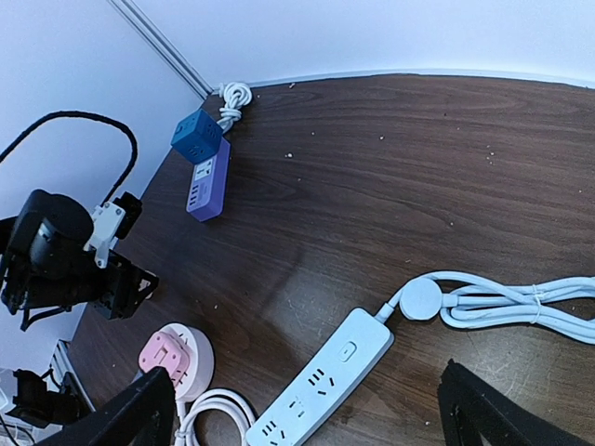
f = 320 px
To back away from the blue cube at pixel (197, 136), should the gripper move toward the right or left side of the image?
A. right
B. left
A. right
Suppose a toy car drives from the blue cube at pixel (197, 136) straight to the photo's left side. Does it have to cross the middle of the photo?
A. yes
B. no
B. no
